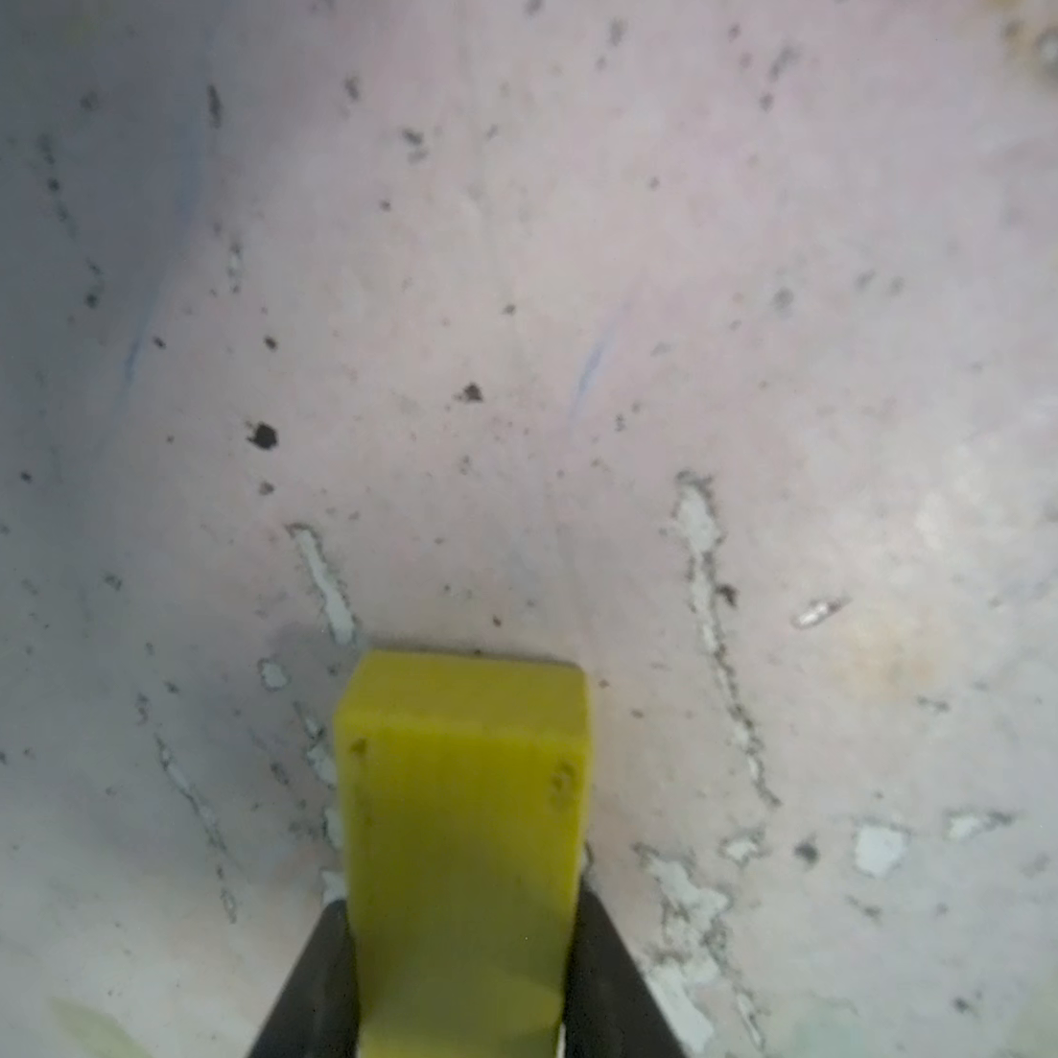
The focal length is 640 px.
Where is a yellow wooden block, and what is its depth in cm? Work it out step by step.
Position in the image: (458, 736)
Edges: (345, 862), (580, 862)
Apparent span = 580 − 345 = 235 px
Real span ≈ 2.8 cm
Depth = focal length × real span ÷ apparent span = 640 × 2.8 ÷ 235 = 7.6 cm
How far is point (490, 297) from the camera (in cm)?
6.5
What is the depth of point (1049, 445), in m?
0.061
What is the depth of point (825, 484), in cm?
6.6
